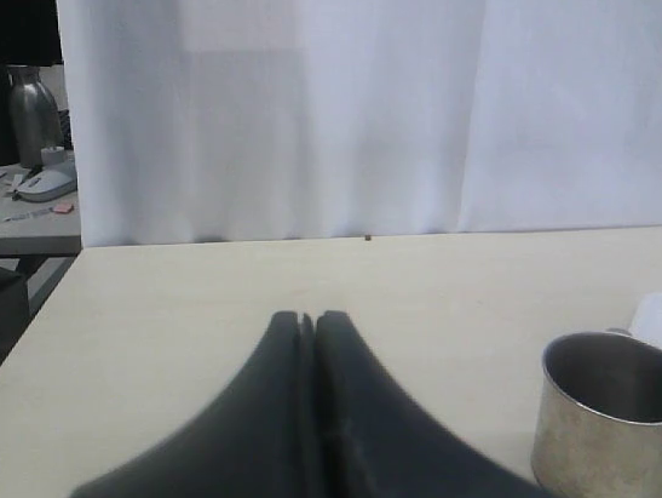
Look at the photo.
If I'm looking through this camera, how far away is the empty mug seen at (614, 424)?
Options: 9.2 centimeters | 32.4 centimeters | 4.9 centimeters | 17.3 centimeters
32.4 centimeters
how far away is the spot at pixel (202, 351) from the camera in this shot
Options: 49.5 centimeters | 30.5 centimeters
49.5 centimeters
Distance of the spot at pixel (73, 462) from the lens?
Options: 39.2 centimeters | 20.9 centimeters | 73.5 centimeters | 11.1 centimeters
39.2 centimeters
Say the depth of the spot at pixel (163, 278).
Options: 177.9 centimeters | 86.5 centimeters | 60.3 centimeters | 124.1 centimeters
60.3 centimeters
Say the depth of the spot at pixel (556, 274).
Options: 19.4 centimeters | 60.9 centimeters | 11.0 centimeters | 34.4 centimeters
60.9 centimeters
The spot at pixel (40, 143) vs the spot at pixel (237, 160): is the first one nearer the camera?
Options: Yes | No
No
